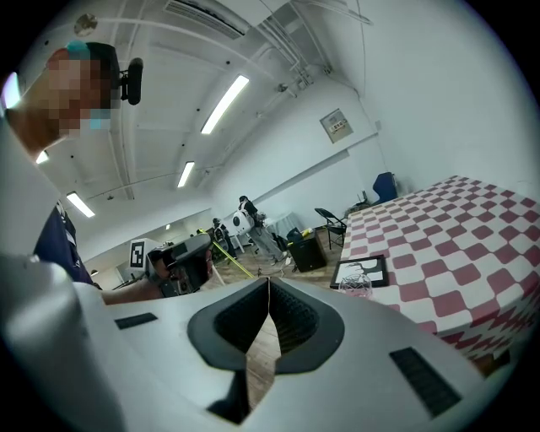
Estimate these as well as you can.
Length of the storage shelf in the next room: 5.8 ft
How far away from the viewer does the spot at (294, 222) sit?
Around 2.92 meters.
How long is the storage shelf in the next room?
The storage shelf in the next room is 5.8 ft long.
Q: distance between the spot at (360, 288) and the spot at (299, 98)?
Around 3.26 meters.
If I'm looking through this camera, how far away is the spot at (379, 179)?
Around 1.60 meters.
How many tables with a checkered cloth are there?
One.
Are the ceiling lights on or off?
The ceiling lights are on.
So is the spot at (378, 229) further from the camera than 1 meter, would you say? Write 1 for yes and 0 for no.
0
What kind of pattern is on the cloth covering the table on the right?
A red and white checkered pattern.
